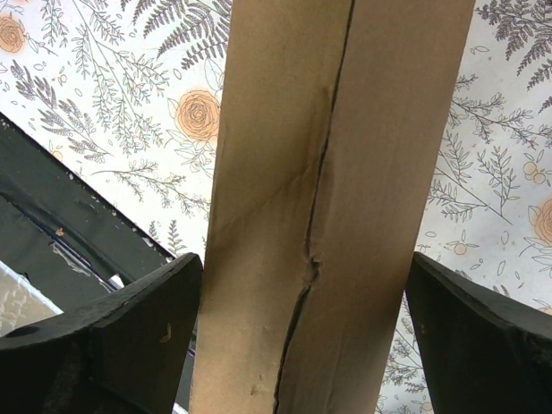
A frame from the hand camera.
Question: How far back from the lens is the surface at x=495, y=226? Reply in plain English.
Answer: The camera sees the surface at x=495, y=226 at a depth of 281 mm.

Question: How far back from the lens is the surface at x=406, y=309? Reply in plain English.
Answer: The camera sees the surface at x=406, y=309 at a depth of 312 mm.

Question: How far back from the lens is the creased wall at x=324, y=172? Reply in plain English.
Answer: The camera sees the creased wall at x=324, y=172 at a depth of 107 mm.

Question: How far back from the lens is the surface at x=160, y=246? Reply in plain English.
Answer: The camera sees the surface at x=160, y=246 at a depth of 351 mm.

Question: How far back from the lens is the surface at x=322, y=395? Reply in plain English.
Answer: The camera sees the surface at x=322, y=395 at a depth of 131 mm.

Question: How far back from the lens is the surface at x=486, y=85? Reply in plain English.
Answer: The camera sees the surface at x=486, y=85 at a depth of 261 mm.

